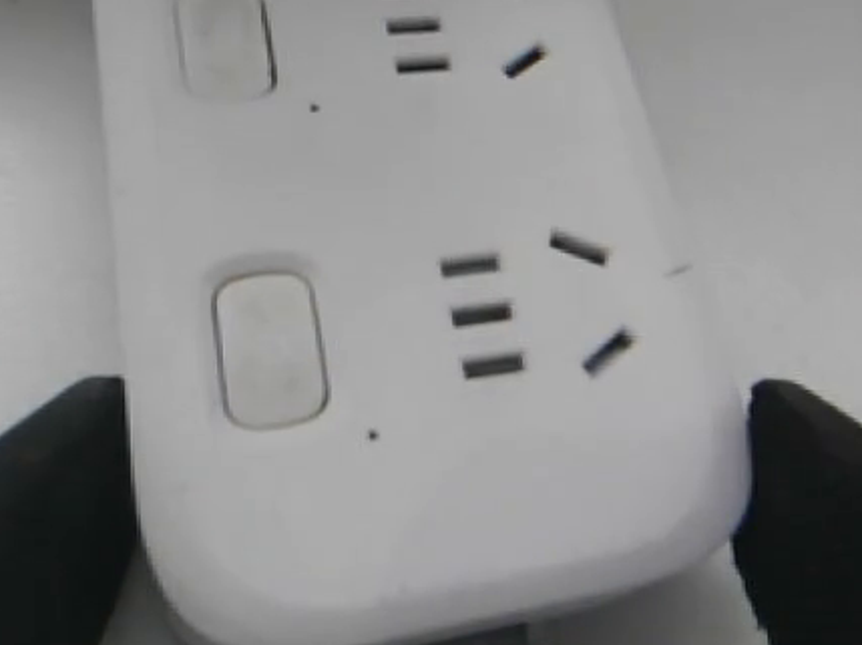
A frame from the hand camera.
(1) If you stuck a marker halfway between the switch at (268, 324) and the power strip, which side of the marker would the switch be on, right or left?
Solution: left
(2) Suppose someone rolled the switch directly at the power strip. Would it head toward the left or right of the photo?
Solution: right
